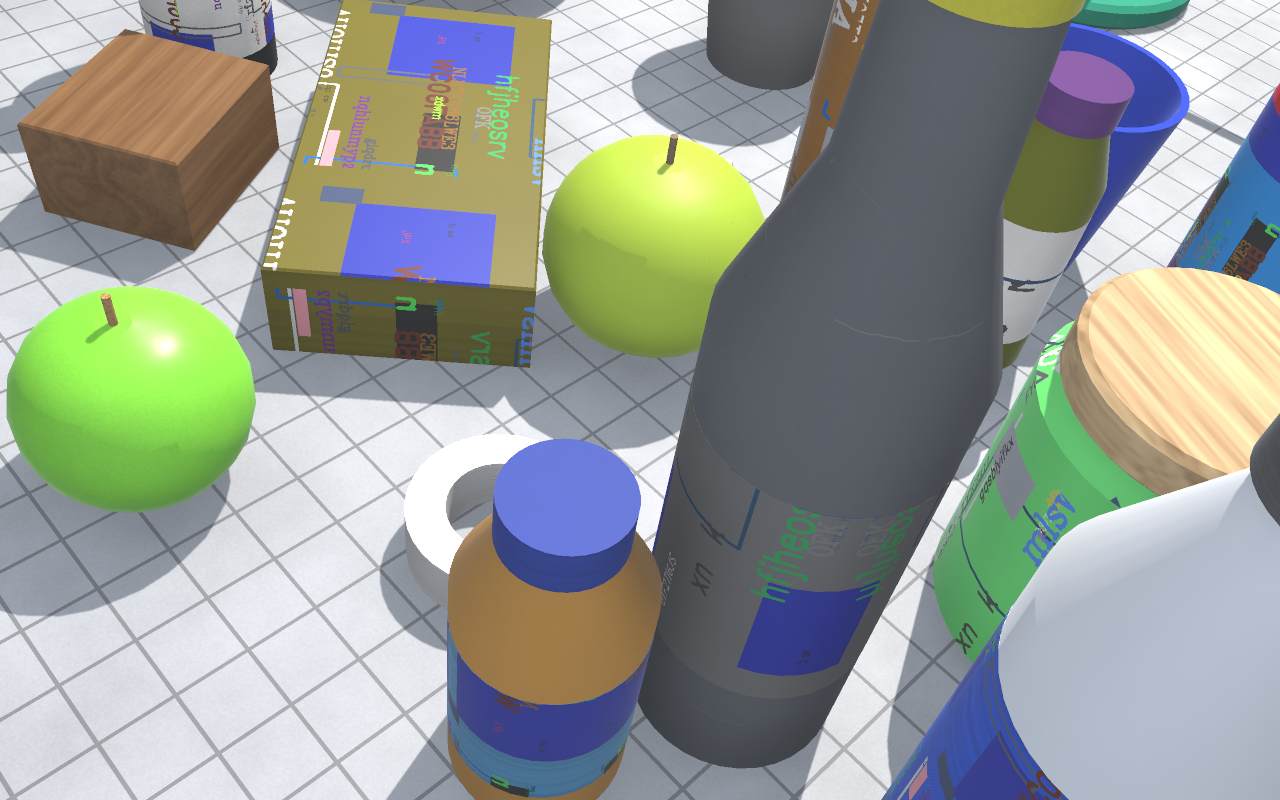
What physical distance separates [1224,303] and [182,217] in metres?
0.337

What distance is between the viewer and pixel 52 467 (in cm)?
30.8

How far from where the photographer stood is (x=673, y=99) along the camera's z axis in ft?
1.735

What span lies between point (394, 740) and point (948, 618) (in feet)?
0.540

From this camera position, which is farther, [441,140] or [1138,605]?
[441,140]

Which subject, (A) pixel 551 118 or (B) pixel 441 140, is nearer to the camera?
(B) pixel 441 140

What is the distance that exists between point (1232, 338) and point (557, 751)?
0.639ft

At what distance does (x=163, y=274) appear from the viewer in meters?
0.411

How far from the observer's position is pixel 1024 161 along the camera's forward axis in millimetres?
371

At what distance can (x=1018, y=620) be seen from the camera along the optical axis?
0.209 meters

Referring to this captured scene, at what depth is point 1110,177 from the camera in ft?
1.393

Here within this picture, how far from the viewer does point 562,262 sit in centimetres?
37.7

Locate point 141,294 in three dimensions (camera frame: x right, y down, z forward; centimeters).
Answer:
(-14.0, -3.0, 32.2)

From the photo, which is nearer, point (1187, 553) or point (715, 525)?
point (1187, 553)

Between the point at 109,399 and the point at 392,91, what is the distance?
18.7cm

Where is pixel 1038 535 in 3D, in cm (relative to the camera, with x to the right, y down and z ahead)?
(10.3, 3.5, 29.6)

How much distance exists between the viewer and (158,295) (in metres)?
0.325
